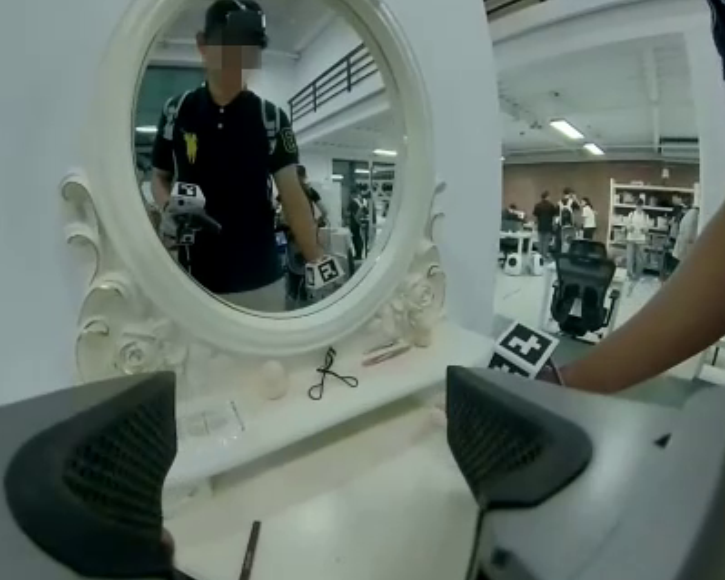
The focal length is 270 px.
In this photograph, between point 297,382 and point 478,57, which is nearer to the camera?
point 297,382

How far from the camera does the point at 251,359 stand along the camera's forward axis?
400 mm

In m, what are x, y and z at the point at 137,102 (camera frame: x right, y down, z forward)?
(-0.281, -0.230, 0.221)

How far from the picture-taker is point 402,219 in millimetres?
535

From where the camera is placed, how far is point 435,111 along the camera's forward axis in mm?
531

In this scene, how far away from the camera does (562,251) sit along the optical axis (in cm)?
249.4

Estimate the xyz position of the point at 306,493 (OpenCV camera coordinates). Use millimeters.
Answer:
(-69, 295, 352)

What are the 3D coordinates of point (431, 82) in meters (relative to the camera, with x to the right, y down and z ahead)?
(0.171, -0.451, 0.505)

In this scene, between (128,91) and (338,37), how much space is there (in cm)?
38.6

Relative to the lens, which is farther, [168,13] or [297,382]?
[297,382]

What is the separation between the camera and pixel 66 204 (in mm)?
199

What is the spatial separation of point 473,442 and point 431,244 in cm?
50.6

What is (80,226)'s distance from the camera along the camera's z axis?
215mm

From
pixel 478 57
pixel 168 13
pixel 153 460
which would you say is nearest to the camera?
pixel 153 460

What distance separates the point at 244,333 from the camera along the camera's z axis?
0.38 metres

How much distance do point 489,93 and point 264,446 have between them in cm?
100.4

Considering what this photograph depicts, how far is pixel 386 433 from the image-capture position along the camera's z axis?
0.47 meters

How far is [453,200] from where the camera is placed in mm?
632

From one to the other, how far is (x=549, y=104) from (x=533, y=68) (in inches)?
53.31

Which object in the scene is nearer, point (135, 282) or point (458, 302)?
point (135, 282)

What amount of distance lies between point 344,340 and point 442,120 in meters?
0.53

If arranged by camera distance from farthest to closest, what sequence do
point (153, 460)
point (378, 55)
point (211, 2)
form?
point (378, 55) → point (211, 2) → point (153, 460)

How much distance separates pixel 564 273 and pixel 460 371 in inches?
119.47
